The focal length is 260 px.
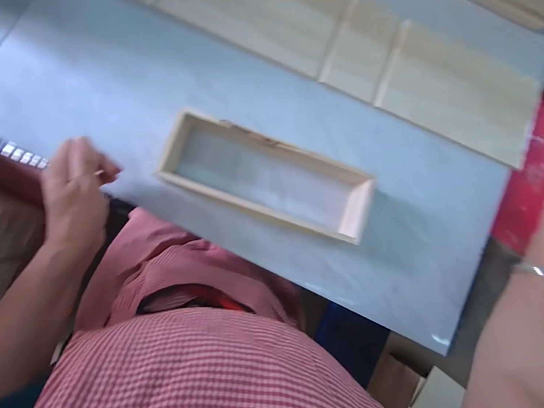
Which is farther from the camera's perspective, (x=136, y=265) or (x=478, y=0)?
(x=478, y=0)

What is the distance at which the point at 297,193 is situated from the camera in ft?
1.30

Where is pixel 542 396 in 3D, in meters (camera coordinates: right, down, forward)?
(0.268, 0.191, 0.277)

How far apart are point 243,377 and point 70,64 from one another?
0.46 metres

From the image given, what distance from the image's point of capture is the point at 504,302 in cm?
36.0

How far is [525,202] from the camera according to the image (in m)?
0.48

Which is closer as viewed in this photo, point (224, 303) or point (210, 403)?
point (210, 403)

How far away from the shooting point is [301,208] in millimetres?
396

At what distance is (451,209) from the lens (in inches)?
17.07

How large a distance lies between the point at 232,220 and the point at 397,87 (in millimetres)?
352

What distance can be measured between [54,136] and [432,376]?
32.21 inches

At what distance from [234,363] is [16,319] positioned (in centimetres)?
21.5

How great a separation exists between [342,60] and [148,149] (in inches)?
13.38

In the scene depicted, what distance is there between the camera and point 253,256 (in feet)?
1.24

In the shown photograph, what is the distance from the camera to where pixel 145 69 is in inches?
15.03

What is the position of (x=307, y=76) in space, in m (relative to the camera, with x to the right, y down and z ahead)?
(0.056, -0.206, 0.417)

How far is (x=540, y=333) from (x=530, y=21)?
517 millimetres

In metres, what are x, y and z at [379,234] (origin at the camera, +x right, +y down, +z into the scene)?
(0.171, 0.048, 0.425)

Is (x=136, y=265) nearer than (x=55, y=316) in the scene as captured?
No

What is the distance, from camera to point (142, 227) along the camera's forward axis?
0.46 m

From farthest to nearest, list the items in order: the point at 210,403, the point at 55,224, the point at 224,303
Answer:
the point at 224,303 > the point at 55,224 > the point at 210,403

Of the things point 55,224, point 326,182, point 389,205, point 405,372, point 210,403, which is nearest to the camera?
point 210,403

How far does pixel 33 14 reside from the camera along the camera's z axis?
0.36 meters
